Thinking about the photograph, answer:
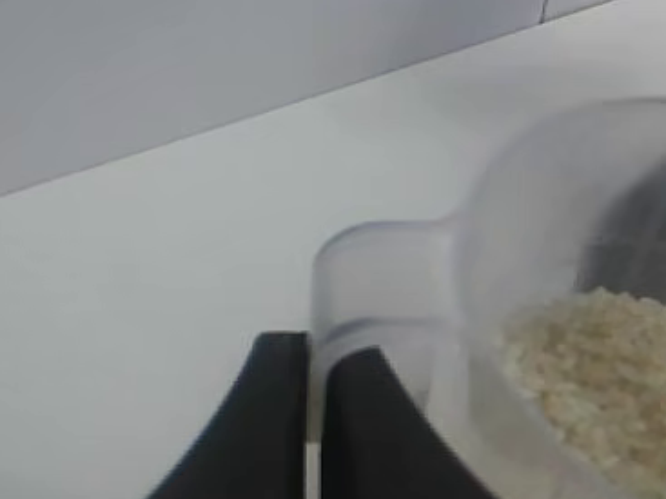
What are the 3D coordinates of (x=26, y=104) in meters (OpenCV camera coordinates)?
(-0.131, -0.062, 0.401)

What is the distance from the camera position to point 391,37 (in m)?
0.48

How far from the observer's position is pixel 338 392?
0.335ft

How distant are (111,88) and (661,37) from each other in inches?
11.98

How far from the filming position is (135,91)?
16.70 inches

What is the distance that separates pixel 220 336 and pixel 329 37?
0.563 ft

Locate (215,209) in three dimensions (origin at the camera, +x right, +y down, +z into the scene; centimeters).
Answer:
(-5.2, -1.7, 41.8)

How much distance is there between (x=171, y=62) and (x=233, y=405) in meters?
0.34

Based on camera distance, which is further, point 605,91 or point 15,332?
point 605,91

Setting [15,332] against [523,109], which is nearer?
[15,332]

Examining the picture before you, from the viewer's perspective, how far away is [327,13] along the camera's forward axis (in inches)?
17.58

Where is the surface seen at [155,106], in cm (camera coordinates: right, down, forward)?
(-8.2, -6.7, 43.5)

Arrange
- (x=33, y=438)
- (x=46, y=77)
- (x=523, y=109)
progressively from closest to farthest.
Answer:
(x=33, y=438)
(x=46, y=77)
(x=523, y=109)

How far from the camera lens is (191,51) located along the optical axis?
424 mm

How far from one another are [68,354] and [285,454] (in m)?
0.29

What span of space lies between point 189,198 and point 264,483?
1.137ft

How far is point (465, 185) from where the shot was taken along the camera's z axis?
42.9 cm

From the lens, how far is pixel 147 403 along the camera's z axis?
343 mm

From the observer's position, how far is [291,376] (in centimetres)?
10.5

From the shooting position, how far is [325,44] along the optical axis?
46.0 centimetres

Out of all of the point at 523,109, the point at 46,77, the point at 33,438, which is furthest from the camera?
the point at 523,109

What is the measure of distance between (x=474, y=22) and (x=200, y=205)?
0.19 meters
